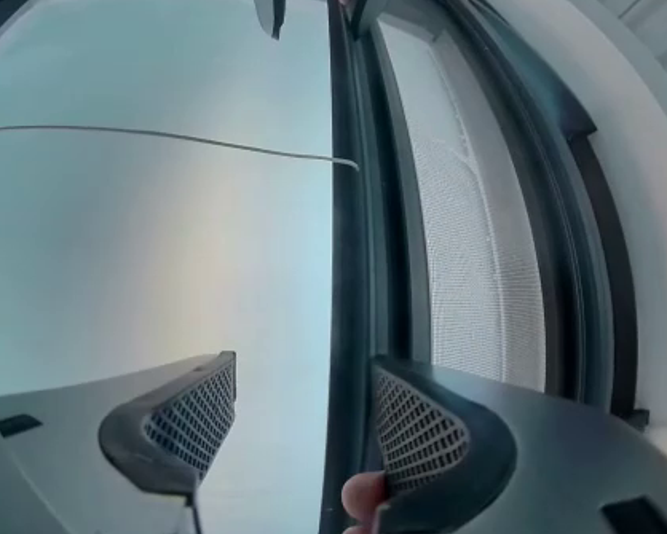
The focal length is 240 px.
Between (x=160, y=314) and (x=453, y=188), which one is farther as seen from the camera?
(x=453, y=188)

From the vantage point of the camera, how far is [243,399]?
145 millimetres

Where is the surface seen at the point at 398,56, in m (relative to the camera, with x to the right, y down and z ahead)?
(0.111, -0.315, 0.287)

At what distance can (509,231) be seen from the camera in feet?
0.789

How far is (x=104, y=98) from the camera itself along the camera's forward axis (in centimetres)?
12.6

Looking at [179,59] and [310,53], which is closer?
[179,59]

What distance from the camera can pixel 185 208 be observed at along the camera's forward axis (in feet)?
0.487

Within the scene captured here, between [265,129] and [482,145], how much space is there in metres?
0.267

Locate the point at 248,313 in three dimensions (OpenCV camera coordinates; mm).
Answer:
(-57, 32, 156)

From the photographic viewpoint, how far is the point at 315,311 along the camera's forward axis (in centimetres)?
17.4

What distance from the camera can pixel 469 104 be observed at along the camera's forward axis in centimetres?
27.6

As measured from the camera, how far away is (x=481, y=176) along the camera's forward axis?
273 mm

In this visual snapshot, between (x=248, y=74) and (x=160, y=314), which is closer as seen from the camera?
(x=160, y=314)

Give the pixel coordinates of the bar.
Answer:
(350, 227)

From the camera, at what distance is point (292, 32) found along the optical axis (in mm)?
220

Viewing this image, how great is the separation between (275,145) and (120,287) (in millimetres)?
164

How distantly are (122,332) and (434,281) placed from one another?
0.253m

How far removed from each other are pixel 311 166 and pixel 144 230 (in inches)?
5.61
